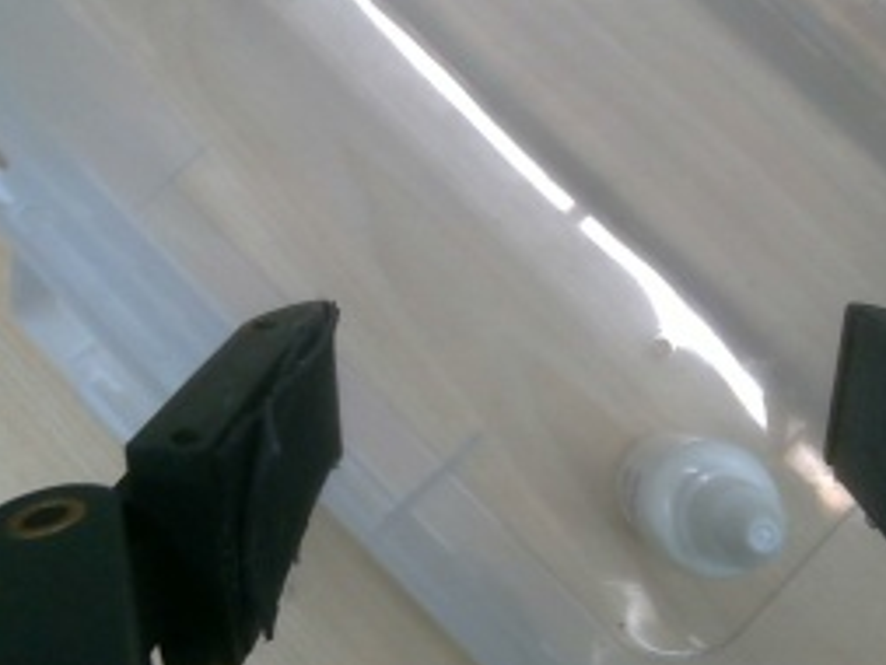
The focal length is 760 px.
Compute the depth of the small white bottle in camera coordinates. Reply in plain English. Roughly 21.8 centimeters from the viewpoint.
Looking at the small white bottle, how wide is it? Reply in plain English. Just about 4.4 centimeters.
